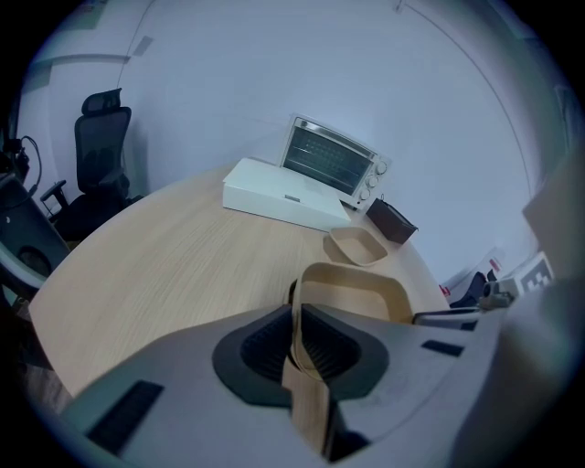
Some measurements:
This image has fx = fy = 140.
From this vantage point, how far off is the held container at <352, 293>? about 6.4 inches
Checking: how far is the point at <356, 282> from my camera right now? about 6.5 inches
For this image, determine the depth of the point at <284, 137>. about 18.0 inches
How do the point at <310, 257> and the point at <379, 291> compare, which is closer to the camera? the point at <379, 291>
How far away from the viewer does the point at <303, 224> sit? about 13.7 inches
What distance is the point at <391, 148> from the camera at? about 23.6 inches
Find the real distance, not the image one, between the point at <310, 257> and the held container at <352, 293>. about 5.0 inches
